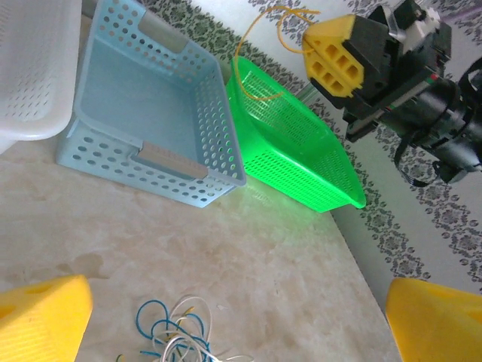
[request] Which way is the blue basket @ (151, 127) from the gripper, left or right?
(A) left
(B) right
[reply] (A) left
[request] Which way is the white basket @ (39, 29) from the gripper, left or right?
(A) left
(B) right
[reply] (A) left
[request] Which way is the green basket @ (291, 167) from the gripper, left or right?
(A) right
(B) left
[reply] (A) right
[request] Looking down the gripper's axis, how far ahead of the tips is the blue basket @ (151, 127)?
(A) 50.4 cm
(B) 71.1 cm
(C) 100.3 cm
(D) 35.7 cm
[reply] (D) 35.7 cm
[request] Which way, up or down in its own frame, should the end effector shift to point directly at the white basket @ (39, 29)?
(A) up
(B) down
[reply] (A) up
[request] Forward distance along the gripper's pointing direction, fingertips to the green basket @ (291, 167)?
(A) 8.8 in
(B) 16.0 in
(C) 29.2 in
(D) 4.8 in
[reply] (B) 16.0 in
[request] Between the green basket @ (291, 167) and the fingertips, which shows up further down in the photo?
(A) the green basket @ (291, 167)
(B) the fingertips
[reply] (B) the fingertips
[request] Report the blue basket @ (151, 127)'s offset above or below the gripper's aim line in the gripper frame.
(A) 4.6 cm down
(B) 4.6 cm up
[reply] (A) 4.6 cm down
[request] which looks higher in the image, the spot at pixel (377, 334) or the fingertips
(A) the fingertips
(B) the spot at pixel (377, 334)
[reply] (A) the fingertips
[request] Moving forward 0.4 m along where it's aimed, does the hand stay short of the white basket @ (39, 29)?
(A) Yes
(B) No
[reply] (B) No
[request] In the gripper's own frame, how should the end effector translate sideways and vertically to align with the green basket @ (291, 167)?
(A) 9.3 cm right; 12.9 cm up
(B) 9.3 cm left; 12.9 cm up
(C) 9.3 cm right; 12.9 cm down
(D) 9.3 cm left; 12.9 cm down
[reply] (C) 9.3 cm right; 12.9 cm down
